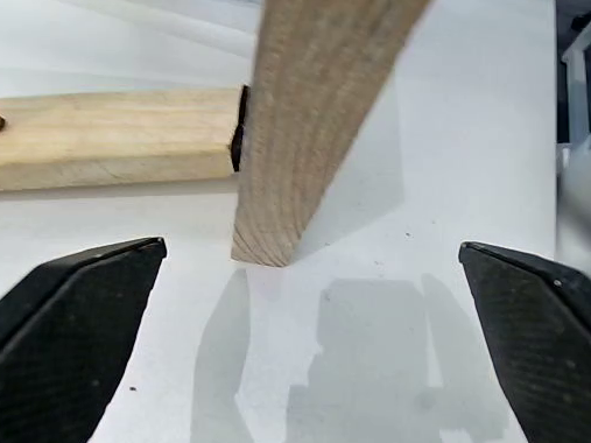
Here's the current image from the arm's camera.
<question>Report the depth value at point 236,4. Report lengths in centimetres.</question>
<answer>23.1 cm.</answer>
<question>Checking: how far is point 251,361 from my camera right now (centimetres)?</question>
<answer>13.4 cm.</answer>
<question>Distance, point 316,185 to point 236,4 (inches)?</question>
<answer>7.3 in.</answer>
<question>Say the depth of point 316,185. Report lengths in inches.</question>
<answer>4.0 in.</answer>
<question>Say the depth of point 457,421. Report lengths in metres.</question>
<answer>0.128 m.</answer>
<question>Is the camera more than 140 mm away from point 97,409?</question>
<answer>No.</answer>
